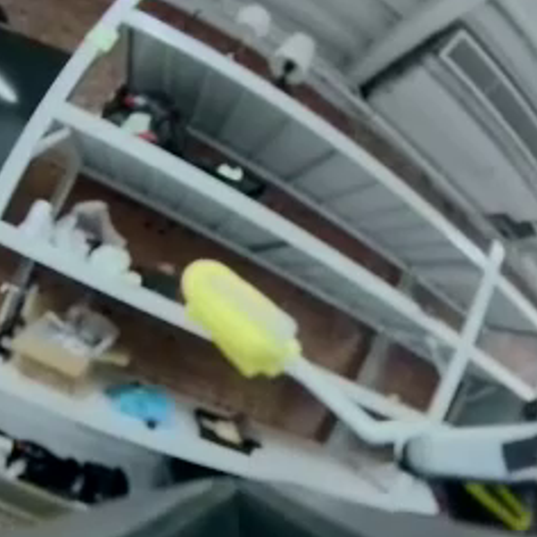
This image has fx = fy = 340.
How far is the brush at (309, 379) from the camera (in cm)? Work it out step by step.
True size ≈ 16.7 cm
Endpoints: (183, 278), (387, 442)
Size in the image = sqrt((387 - 183)^2 + (442 - 278)^2) = 262 px
Depth = focal length * true size / size in the image = 340 * 16.7 / 262 = 21.7 cm
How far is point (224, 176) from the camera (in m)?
1.092
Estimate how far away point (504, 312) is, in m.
1.740
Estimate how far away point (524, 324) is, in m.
1.736
